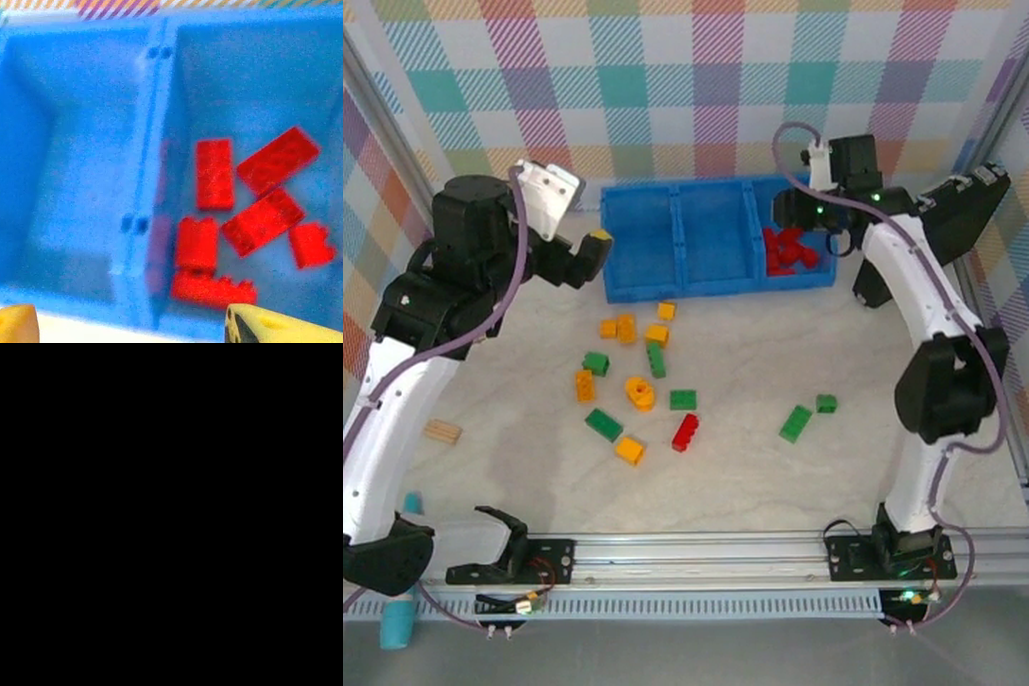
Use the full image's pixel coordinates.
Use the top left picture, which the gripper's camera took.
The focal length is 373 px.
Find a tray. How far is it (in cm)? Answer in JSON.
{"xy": [63, 97], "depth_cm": 40.2}
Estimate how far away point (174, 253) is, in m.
0.308
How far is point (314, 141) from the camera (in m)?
0.336
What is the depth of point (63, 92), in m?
0.394
